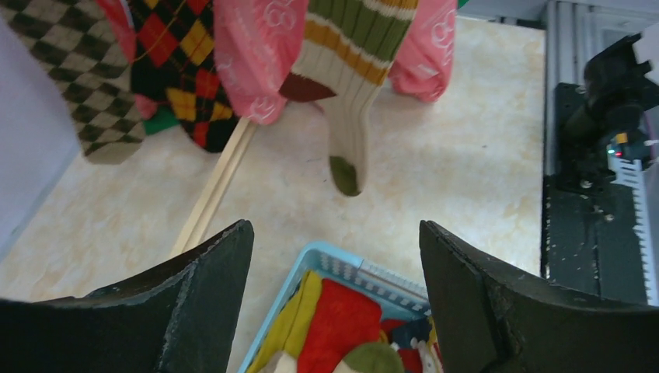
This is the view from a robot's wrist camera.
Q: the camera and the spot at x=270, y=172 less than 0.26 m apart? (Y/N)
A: N
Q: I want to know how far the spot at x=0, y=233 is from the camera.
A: Depth: 0.471 m.
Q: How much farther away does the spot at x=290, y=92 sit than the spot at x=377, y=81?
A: 0.058 m.
